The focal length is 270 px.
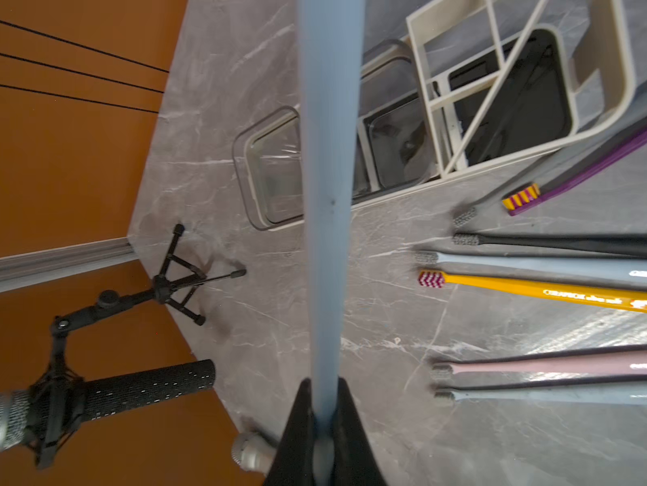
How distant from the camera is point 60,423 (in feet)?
0.88

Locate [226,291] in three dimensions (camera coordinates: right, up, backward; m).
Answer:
(-0.161, -0.075, -0.456)

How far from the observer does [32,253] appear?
0.53 m

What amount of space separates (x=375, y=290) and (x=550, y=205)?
0.17m

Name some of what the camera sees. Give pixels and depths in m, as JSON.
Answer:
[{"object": "pale blue toothbrush", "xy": [576, 269], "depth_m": 0.202}, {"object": "yellow toothbrush", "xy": [567, 296], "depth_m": 0.207}, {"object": "black toothbrush", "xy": [596, 244], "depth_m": 0.194}, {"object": "pink toothbrush", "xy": [576, 364], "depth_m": 0.217}]

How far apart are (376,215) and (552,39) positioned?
175 millimetres

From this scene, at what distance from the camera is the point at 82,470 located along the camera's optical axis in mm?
417

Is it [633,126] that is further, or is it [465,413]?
[465,413]

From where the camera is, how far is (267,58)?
325 mm

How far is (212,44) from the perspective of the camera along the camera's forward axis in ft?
1.22

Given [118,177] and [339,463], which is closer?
[339,463]

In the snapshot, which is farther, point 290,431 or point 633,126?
point 633,126

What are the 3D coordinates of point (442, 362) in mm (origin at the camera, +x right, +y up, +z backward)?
(121, -113, -277)

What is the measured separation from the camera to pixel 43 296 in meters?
0.53

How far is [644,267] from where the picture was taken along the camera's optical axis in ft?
0.60

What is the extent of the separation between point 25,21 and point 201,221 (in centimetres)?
29.0

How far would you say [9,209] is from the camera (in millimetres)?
446

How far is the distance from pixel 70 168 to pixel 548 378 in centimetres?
69.9
